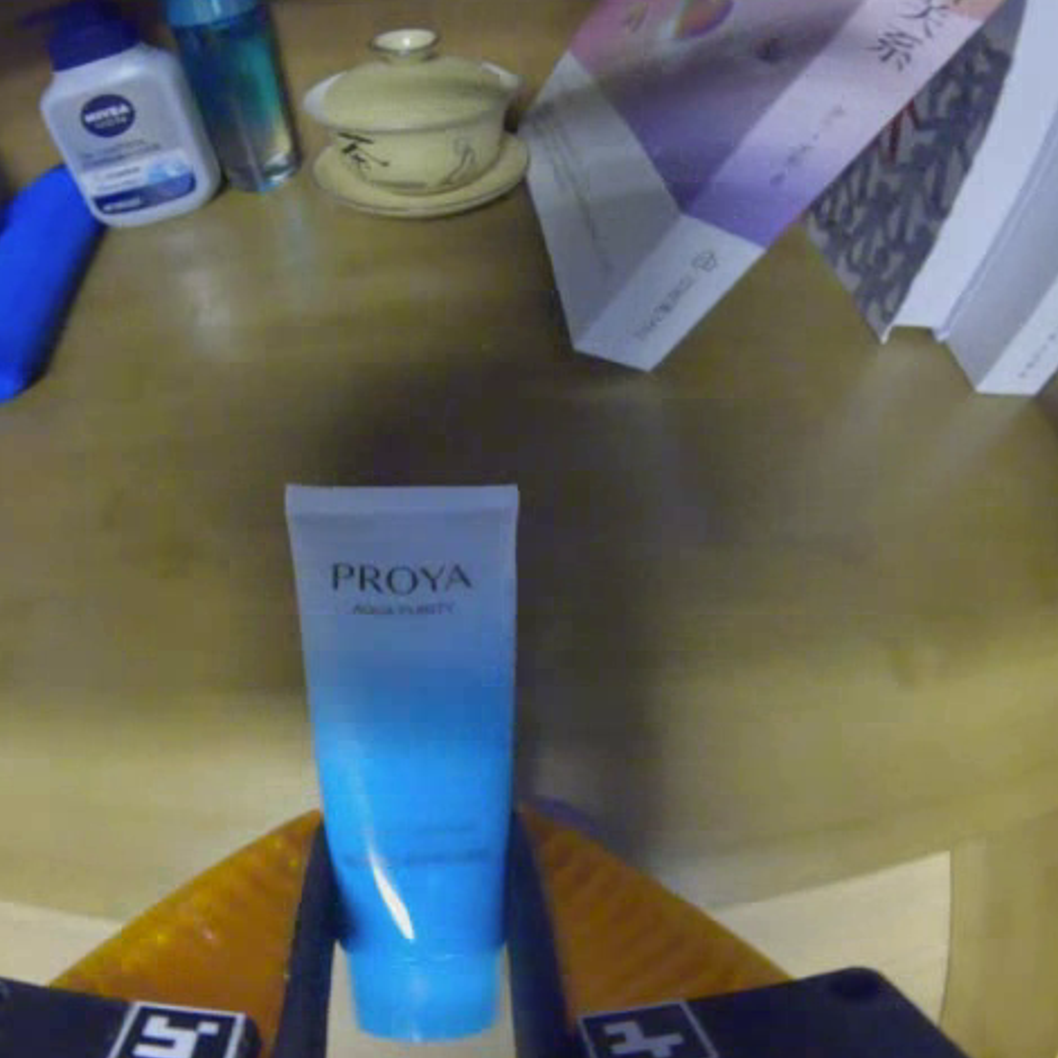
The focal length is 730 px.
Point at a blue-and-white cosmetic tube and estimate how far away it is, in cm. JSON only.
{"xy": [406, 728], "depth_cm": 10.7}
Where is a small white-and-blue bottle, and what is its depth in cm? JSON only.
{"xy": [124, 131], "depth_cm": 23.0}
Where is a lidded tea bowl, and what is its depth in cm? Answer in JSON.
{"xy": [415, 120], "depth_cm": 21.0}
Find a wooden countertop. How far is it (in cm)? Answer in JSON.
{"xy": [816, 615], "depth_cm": 17.4}
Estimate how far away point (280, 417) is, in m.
0.222
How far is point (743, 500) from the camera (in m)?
0.193
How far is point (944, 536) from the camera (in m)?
0.181
